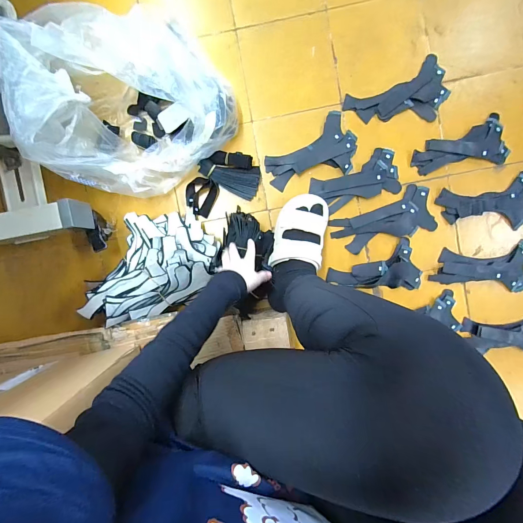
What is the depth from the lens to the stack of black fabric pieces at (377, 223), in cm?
65.9
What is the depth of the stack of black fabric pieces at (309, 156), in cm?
65.3
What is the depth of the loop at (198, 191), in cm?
66.1
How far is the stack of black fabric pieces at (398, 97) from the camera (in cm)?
64.0
